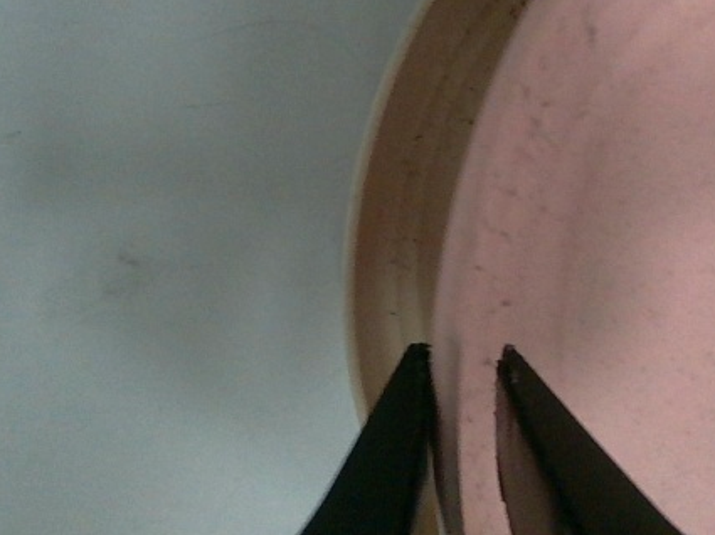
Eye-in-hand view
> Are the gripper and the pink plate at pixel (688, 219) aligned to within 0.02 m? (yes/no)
no
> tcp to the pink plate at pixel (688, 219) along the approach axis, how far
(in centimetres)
3.3
